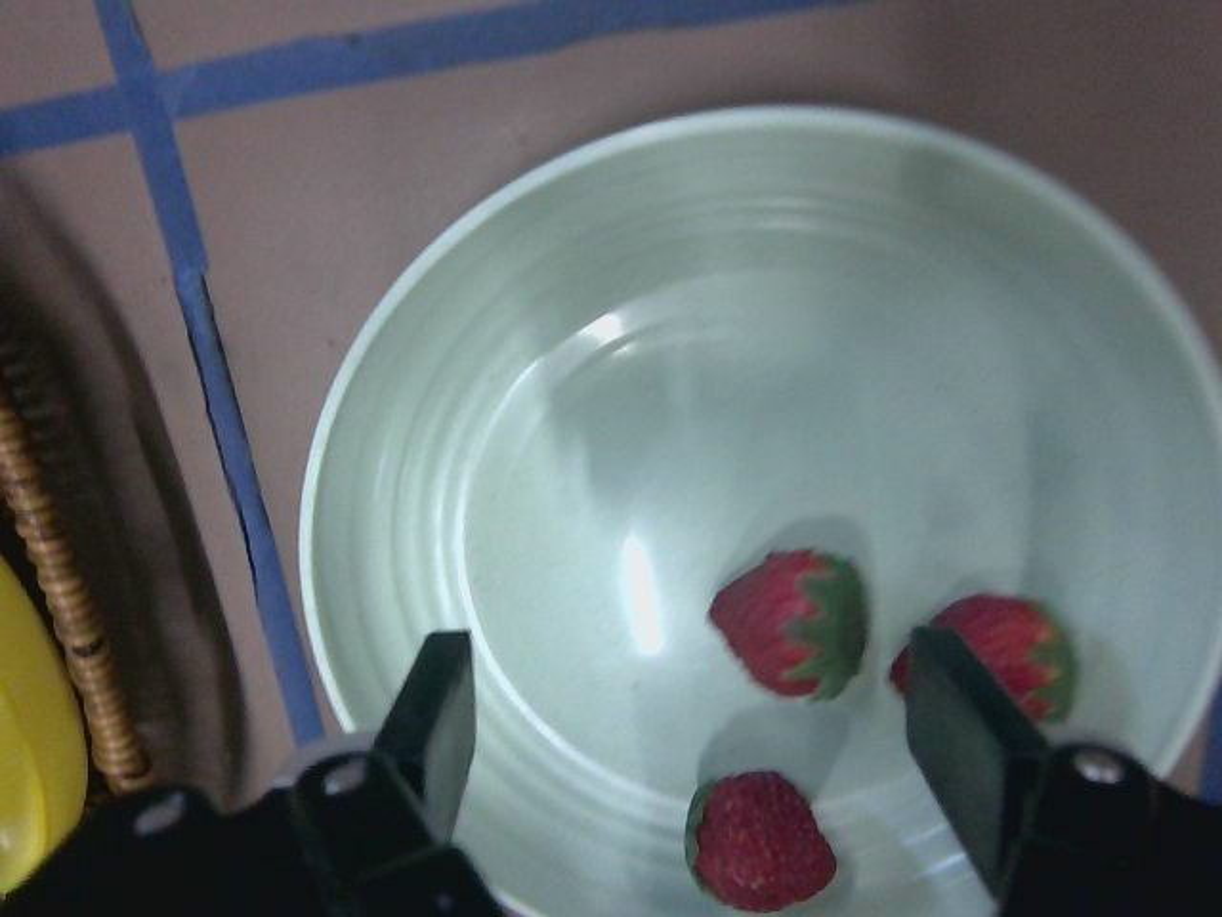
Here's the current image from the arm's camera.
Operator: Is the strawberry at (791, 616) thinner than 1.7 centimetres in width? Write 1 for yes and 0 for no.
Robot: 0
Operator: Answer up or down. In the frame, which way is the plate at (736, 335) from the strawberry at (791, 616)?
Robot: up
